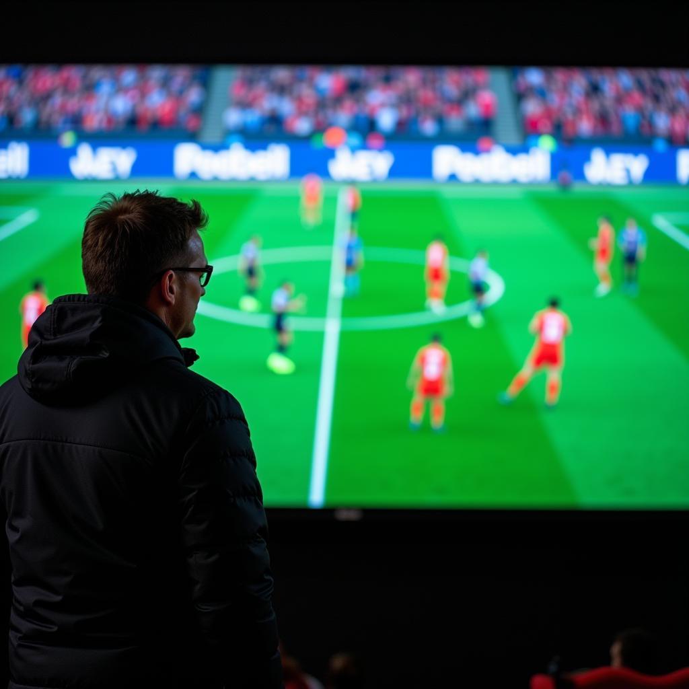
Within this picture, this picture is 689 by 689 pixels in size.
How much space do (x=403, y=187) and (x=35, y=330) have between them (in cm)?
370

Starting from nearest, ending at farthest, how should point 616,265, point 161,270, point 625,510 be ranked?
point 161,270 → point 625,510 → point 616,265

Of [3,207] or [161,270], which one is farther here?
[3,207]

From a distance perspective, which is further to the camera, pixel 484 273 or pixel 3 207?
pixel 484 273

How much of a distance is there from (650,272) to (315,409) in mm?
2109

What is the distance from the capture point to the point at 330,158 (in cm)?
516

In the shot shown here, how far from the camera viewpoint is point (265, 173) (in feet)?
17.1

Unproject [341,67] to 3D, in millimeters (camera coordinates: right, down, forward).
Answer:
(-16, -1502, 4711)

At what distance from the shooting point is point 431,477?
15.7ft

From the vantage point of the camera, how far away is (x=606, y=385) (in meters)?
5.07

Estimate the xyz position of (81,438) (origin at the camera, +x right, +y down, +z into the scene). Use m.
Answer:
(-0.50, 0.18, 1.64)

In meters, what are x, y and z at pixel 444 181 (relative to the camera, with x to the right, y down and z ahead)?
(0.61, -0.99, 5.29)

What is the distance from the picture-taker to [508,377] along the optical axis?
17.1 ft

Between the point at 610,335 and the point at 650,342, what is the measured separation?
29cm

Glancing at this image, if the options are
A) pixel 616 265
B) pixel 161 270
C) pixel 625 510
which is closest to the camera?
pixel 161 270

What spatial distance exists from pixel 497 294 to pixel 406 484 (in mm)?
1507

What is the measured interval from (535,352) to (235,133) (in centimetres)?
221

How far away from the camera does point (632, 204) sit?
505 centimetres

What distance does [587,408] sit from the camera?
5059 mm

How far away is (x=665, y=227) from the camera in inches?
189

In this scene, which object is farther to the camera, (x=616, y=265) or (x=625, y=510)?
(x=616, y=265)

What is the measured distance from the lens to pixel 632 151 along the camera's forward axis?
503 centimetres

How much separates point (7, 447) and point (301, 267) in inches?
168
